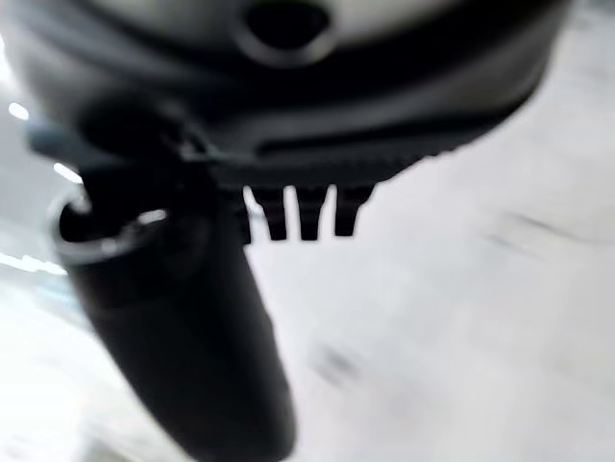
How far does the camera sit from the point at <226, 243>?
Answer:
From where the picture was taken, the point at <226, 243> is about 0.065 m away.
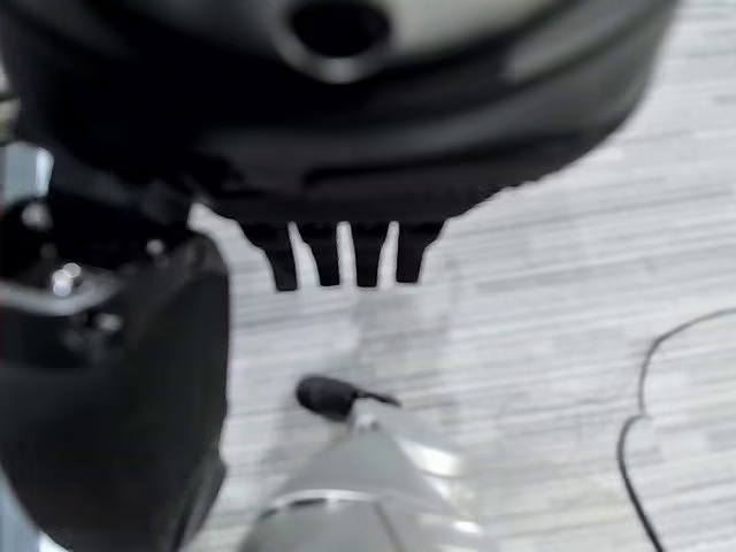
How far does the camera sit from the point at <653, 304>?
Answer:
From where the picture was taken, the point at <653, 304> is about 0.566 m away.
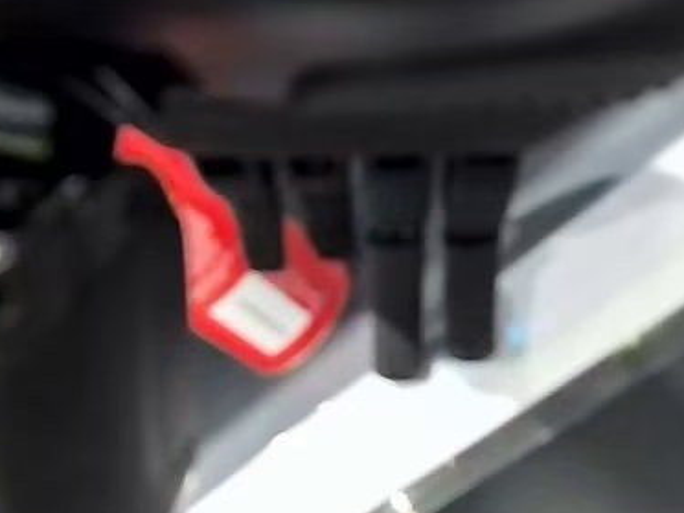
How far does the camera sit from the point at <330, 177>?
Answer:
From where the picture was taken, the point at <330, 177> is about 0.115 m away.
